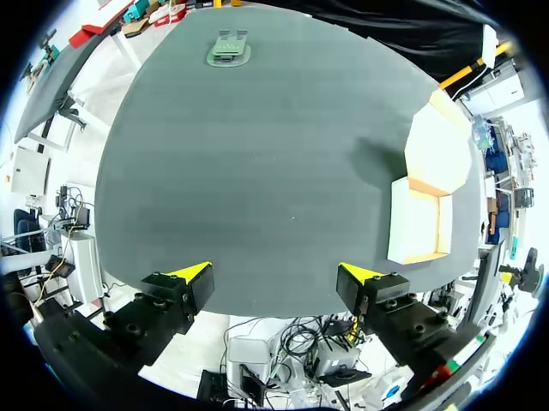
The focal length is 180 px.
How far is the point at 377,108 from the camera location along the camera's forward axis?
294mm

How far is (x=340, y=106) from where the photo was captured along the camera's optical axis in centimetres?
27.9

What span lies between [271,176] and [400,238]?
0.24 meters

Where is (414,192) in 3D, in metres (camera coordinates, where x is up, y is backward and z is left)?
(0.018, -0.291, -0.284)

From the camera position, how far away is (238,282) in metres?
0.24

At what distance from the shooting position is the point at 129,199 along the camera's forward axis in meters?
0.22

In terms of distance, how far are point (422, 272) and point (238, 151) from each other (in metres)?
0.46

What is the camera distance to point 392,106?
303mm

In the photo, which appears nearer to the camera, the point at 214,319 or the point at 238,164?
the point at 238,164

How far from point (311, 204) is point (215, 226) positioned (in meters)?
0.14

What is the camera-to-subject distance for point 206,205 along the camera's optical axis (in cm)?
23.7

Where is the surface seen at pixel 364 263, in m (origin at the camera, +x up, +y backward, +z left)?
(-0.105, -0.266, -0.150)

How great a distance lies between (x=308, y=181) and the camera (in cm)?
26.0

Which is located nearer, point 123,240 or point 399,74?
point 123,240

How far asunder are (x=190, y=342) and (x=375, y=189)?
140.5 centimetres

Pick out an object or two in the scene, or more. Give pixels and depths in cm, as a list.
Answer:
- box (418,226): 28.8 cm

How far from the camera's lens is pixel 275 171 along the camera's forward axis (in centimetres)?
25.4

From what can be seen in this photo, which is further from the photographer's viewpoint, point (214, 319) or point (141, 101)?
point (214, 319)
